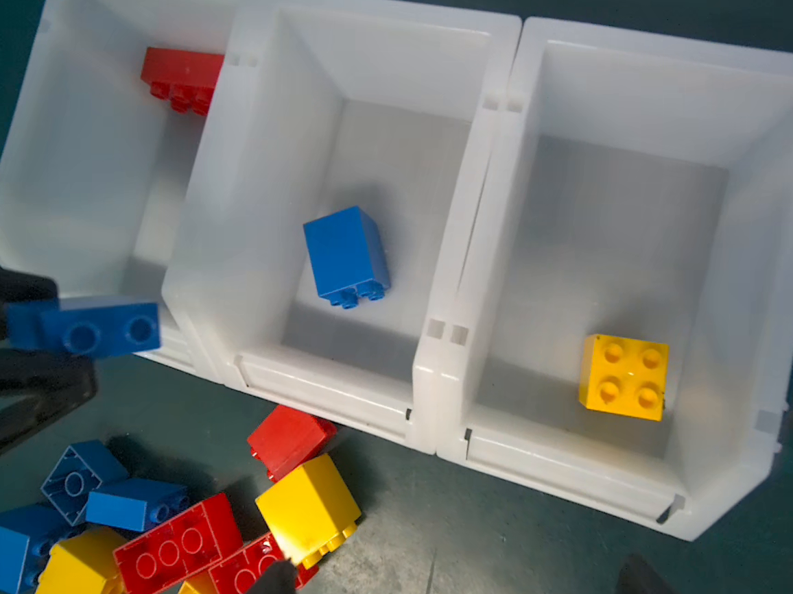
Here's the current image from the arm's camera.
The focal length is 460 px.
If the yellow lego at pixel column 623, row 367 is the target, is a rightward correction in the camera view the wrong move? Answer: no
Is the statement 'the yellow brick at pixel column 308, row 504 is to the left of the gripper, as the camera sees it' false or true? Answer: true
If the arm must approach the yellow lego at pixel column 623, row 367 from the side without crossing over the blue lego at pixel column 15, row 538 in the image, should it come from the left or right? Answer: right
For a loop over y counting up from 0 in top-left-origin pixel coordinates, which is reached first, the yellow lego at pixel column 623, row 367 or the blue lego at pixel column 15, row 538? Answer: the yellow lego
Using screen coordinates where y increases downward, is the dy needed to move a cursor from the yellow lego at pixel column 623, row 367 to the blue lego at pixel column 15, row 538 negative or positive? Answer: positive
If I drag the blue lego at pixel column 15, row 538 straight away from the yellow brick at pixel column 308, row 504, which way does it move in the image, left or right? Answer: left
